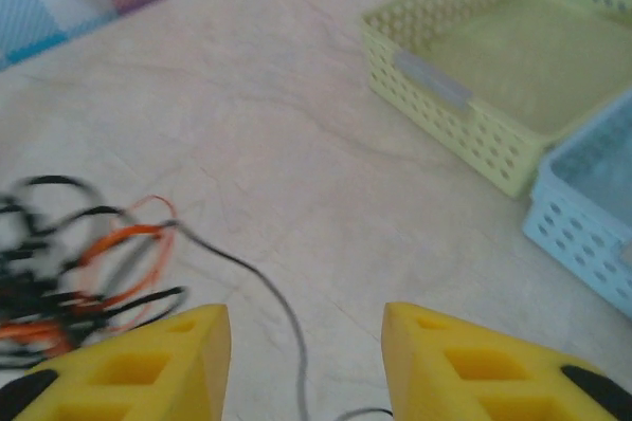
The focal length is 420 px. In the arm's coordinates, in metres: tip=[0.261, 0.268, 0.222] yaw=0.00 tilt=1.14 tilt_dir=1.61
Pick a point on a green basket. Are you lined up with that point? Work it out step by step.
Green basket: at (463, 125)
Where the gripper would land if lowered straight down: below the image
Error right in the image ≈ 0.118 m
Error up in the image ≈ 0.210 m
Image right, in the arm's axes = (cos(yaw), sin(yaw)) = (cos(0.00), sin(0.00)) = (1.000, 0.000)
Image up, in the arm's axes = (-sin(yaw), cos(yaw)) = (0.000, 1.000)
Move = error right * image right + error up * image up = 0.118 * (1.000, 0.000) + 0.210 * (0.000, 1.000) = (0.118, 0.210) m
Target = tip + move = (0.261, 0.268) + (0.118, 0.210) = (0.379, 0.478) m
Length of the move = sqrt(0.118^2 + 0.210^2) = 0.241 m
Lined up (within 0.02 m)? 0.241 >= 0.02, so no
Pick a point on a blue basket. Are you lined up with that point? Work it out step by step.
Blue basket: at (589, 231)
Where the gripper would land if lowered straight down: below the image
Error right in the image ≈ 0.166 m
Error up in the image ≈ 0.100 m
Image right, in the arm's axes = (cos(yaw), sin(yaw)) = (cos(0.00), sin(0.00)) = (1.000, 0.000)
Image up, in the arm's axes = (-sin(yaw), cos(yaw)) = (0.000, 1.000)
Move = error right * image right + error up * image up = 0.166 * (1.000, 0.000) + 0.100 * (0.000, 1.000) = (0.166, 0.100) m
Target = tip + move = (0.261, 0.268) + (0.166, 0.100) = (0.427, 0.368) m
Length of the move = sqrt(0.166^2 + 0.100^2) = 0.194 m
Lined up (within 0.02 m)? 0.194 >= 0.02, so no
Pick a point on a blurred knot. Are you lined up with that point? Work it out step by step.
Blurred knot: at (60, 273)
Where the gripper would land if lowered straight down: below the image
Error right in the image ≈ -0.229 m
Error up in the image ≈ 0.123 m
Image right, in the arm's axes = (cos(yaw), sin(yaw)) = (cos(0.00), sin(0.00)) = (1.000, 0.000)
Image up, in the arm's axes = (-sin(yaw), cos(yaw)) = (0.000, 1.000)
Move = error right * image right + error up * image up = -0.229 * (1.000, 0.000) + 0.123 * (0.000, 1.000) = (-0.229, 0.123) m
Target = tip + move = (0.261, 0.268) + (-0.229, 0.123) = (0.032, 0.391) m
Length of the move = sqrt((-0.229)^2 + 0.123^2) = 0.260 m
Lined up (within 0.02 m)? 0.260 >= 0.02, so no
